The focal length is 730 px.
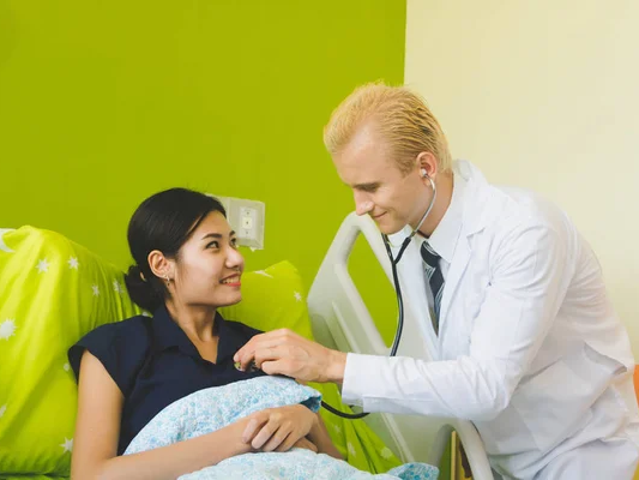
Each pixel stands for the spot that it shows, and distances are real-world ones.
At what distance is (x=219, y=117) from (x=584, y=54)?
1.13m

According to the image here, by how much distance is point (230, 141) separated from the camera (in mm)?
2230

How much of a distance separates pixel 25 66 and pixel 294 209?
91 centimetres

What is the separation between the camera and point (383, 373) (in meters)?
1.31

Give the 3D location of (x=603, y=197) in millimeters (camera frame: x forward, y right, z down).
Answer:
(2119, 827, -124)

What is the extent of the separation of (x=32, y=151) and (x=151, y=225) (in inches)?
18.8

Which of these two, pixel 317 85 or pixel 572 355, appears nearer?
pixel 572 355

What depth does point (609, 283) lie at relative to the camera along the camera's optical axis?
2076 millimetres

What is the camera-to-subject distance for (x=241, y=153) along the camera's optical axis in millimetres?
2253

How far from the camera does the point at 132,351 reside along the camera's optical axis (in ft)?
4.60

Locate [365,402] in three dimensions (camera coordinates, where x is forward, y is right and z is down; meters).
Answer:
(1.32, 0.08, 0.29)

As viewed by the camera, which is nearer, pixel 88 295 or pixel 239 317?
pixel 88 295

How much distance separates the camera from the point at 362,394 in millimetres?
1313

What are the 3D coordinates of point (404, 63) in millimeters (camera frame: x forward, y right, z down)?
(2868, 334, -694)

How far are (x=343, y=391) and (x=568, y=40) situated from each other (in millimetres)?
1527

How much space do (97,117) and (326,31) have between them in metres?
0.95

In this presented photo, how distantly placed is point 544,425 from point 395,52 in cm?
176

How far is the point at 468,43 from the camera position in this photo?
8.76ft

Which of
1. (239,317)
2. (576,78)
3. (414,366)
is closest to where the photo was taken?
(414,366)

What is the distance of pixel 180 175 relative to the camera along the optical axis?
210 centimetres

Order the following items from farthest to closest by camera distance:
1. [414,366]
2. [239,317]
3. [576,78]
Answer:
[576,78]
[239,317]
[414,366]

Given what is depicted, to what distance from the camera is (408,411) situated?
132cm

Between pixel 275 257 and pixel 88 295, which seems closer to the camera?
pixel 88 295
